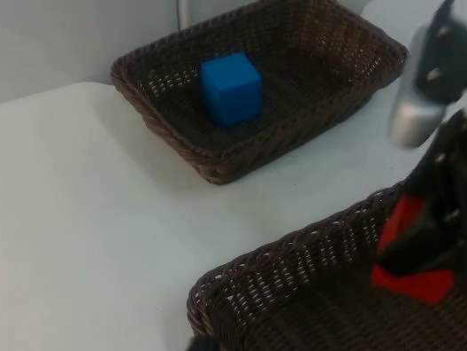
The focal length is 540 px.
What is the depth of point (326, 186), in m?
0.572
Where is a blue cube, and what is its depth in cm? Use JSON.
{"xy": [231, 89], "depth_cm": 56.0}
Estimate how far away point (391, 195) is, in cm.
48.2
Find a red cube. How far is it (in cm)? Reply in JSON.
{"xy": [413, 275], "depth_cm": 37.2}
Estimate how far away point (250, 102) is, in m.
0.585
